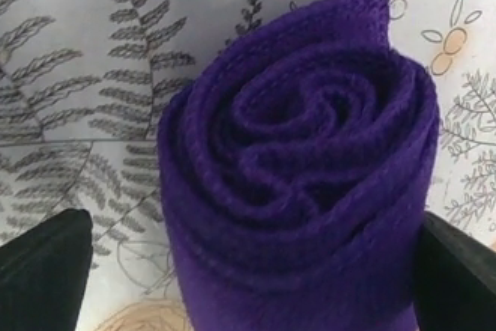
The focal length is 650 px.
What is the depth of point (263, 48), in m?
0.14
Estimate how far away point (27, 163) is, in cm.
14.2
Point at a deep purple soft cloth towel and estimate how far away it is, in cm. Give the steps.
Pixel: (296, 133)
Edges: (169, 238), (416, 240)
Size in pixels = sqrt((416 - 169)^2 + (240 - 238)^2) = 247 px
True size ≈ 5.0 cm
Distance = focal length * true size / size in pixels = 650 * 5.0 / 247 = 13.2 cm
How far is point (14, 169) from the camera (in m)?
0.14
